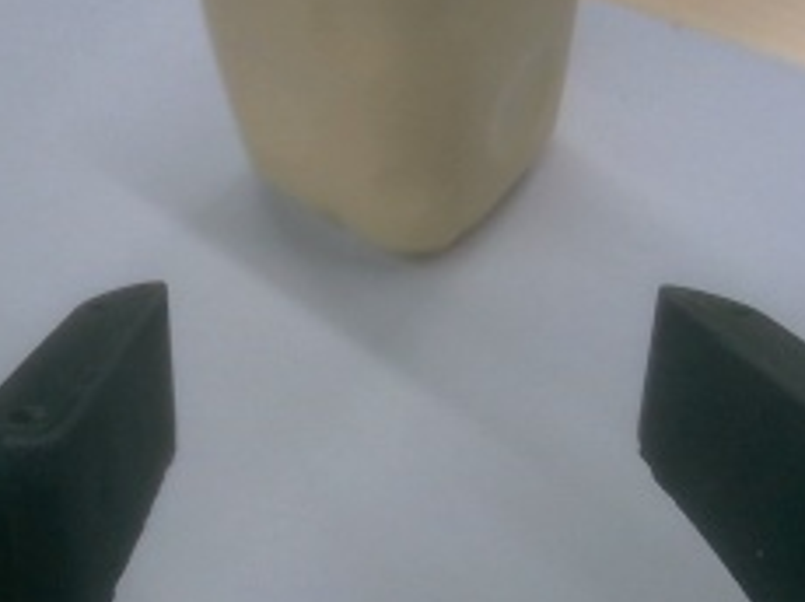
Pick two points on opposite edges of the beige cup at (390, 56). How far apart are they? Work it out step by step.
Actual size ≈ 9.6 cm
Edge pixels: (218, 56), (565, 56)
Size in pixels = 565 − 218 = 347 px
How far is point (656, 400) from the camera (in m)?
0.09
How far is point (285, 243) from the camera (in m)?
0.24
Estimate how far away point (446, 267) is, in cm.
23.0
